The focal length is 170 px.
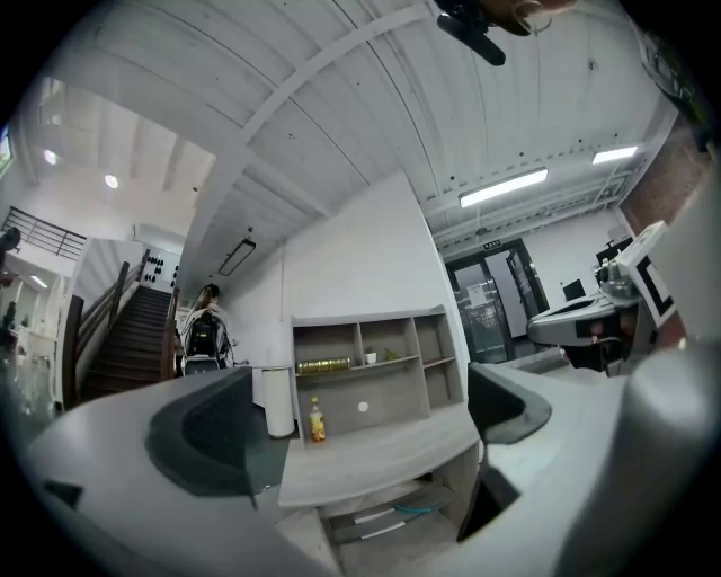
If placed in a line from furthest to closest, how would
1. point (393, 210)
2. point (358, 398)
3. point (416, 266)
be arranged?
point (393, 210)
point (416, 266)
point (358, 398)

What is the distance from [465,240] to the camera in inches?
118.28

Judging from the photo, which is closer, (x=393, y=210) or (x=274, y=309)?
(x=393, y=210)

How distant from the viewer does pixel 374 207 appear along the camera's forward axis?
1650 millimetres

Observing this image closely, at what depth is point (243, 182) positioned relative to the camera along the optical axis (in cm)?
144.9

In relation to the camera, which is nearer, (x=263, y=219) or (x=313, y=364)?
(x=313, y=364)

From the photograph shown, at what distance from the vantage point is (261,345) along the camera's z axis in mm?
2185

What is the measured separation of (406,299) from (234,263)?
99.29 inches

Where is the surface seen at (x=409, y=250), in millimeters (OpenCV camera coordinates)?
(373, -290, 1328)

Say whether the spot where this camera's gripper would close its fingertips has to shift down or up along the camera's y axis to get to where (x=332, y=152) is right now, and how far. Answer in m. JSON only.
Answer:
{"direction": "up", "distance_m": 1.359}

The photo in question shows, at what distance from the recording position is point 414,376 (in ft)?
2.793

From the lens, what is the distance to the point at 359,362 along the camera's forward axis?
0.763 m

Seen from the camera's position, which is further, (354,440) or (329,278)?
(329,278)

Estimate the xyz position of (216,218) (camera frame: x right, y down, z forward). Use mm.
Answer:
(-1959, -919, 1761)

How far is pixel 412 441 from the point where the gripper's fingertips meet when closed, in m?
0.699

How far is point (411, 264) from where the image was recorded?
1291 mm

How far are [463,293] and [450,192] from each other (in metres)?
2.313

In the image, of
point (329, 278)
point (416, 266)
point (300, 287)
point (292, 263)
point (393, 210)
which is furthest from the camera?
point (292, 263)

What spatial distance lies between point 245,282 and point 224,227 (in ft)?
4.567

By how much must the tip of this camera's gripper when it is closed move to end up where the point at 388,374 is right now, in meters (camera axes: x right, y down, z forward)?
(0.128, 0.432, 0.755)

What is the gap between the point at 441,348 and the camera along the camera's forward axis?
0.986 m

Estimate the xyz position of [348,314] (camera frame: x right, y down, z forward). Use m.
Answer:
(-0.130, 0.253, 1.490)

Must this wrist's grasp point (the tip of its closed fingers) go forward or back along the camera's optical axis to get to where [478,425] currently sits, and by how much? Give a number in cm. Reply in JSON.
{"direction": "back", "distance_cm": 3.3}

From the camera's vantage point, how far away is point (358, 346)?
77.8 cm

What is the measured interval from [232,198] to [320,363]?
2155mm

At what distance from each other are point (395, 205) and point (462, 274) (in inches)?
111.80

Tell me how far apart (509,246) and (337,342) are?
163.55 inches
